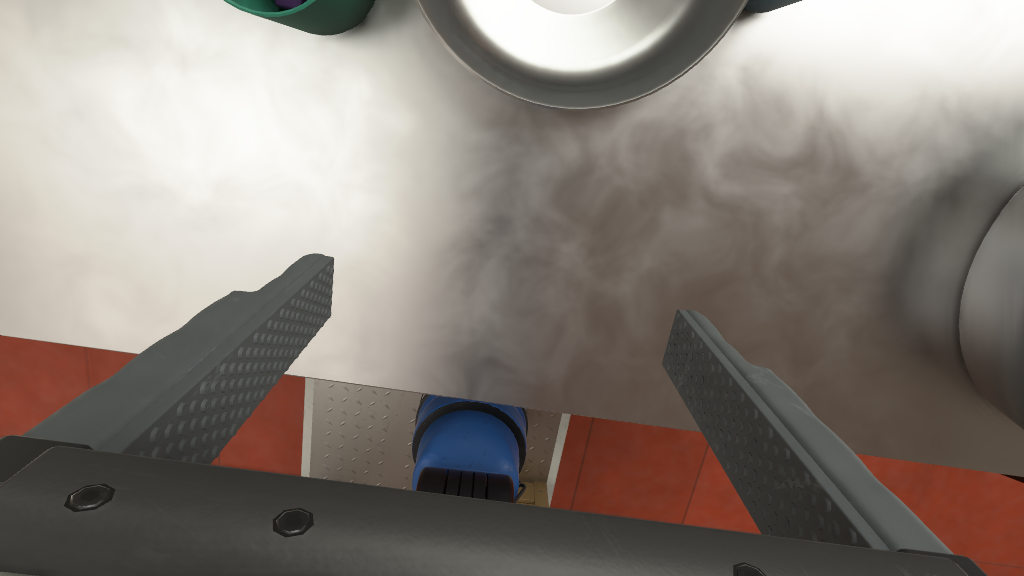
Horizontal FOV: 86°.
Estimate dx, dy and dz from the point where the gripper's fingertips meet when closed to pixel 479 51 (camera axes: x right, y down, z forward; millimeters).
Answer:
(-16, -150, 116)

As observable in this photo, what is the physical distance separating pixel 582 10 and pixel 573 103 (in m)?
0.07

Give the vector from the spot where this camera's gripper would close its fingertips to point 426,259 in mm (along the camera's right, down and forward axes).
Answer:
(-60, -30, 192)

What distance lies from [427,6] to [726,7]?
166 mm

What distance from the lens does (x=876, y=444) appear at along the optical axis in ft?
1.49

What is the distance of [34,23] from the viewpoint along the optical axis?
34.7 cm

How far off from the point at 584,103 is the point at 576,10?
0.232 feet

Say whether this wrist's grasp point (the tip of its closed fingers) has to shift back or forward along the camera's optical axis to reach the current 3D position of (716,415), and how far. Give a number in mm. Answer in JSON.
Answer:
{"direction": "back", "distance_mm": 46}

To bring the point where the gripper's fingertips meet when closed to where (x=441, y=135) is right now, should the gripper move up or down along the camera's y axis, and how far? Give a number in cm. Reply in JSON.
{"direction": "up", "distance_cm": 11.3}

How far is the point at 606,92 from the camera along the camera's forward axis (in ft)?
1.06

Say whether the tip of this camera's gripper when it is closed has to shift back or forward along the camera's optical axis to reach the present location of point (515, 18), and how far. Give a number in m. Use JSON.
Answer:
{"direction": "forward", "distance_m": 0.129}

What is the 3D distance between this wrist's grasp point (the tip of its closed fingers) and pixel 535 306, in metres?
0.20

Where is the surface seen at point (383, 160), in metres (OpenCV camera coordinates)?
(-0.088, -0.088, 0.376)

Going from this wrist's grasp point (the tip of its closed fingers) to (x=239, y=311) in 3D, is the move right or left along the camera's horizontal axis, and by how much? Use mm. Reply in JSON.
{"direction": "left", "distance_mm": 68}

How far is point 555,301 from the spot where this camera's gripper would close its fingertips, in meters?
0.21

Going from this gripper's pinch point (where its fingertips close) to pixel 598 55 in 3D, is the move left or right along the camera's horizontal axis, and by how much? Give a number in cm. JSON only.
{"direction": "right", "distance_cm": 5.7}

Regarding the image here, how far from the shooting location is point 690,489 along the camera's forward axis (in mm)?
1504

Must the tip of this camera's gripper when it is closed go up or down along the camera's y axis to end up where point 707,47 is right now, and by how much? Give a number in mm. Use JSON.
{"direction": "up", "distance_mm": 143}

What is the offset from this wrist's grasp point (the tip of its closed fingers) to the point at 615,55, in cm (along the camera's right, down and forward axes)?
(6.7, -15.4, 13.2)

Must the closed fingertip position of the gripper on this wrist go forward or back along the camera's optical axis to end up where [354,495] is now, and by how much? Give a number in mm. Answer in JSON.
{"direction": "back", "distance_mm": 135}
